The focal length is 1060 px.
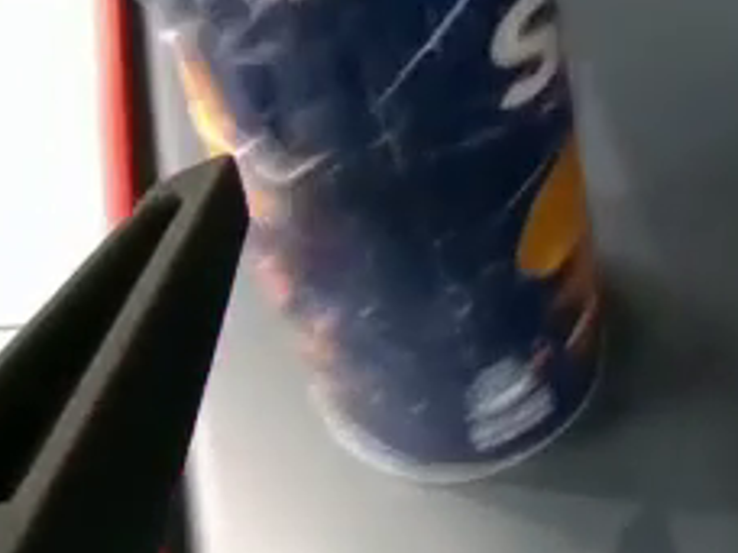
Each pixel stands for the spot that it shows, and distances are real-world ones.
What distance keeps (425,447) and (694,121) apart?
112 millimetres

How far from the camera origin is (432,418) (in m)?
0.205

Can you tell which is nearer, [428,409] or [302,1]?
[302,1]

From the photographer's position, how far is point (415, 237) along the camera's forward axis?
158 mm

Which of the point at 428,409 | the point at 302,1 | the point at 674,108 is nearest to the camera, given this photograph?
the point at 302,1

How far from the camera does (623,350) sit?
232 mm

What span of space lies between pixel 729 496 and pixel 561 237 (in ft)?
0.242

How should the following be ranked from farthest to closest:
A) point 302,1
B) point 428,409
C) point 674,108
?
1. point 674,108
2. point 428,409
3. point 302,1

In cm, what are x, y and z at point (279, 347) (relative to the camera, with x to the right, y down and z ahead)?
(-1.9, 1.6, 25.4)

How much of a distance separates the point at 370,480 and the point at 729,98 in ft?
0.431

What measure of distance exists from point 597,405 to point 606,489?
1.9 cm

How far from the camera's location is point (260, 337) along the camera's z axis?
25.6cm

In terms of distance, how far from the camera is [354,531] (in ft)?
0.751

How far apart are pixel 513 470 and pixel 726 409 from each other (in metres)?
0.048

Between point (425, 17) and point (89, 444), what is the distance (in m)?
0.064

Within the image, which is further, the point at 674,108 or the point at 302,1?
the point at 674,108

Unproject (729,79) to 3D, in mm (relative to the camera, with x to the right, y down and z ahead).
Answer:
(94, -52, 264)

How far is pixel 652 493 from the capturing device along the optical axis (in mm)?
215

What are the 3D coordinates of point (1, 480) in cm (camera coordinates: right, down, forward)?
(-2.9, 1.6, 9.3)

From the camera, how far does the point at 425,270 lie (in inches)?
6.49

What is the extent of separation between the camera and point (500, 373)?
19.6 centimetres

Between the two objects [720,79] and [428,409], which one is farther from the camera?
[720,79]

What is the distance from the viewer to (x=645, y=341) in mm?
232
